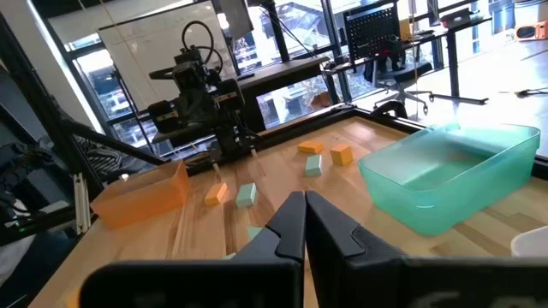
Tool tip moves 7 inches along its heading. Still short of the teal plastic bin at <438, 175> afterwards? True or false?
true

Which way is the teal plastic bin at <438, 175> from the fingertips, left or right, and how far in inches? A rough figure will do.
right: 9

